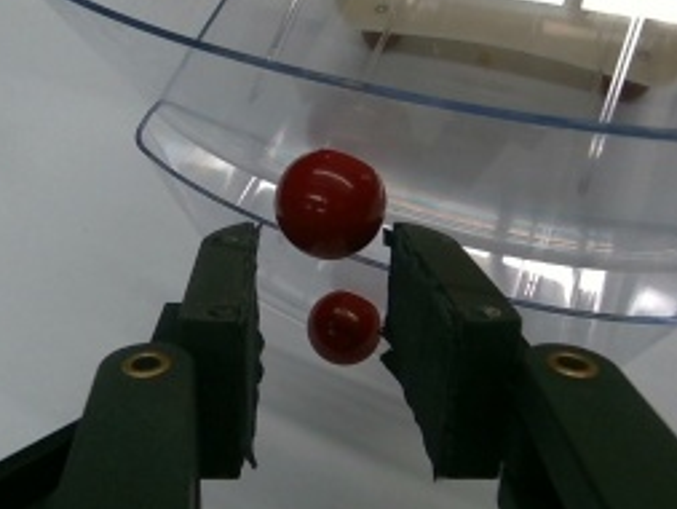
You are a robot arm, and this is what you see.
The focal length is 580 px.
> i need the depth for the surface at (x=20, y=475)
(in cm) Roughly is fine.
approximately 6 cm
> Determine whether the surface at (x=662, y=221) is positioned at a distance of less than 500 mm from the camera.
yes
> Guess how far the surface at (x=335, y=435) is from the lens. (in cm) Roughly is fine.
approximately 16 cm
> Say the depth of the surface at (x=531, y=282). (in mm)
approximately 180 mm
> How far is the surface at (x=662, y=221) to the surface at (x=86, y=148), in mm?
approximately 204 mm
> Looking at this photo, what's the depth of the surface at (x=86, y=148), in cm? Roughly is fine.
approximately 22 cm
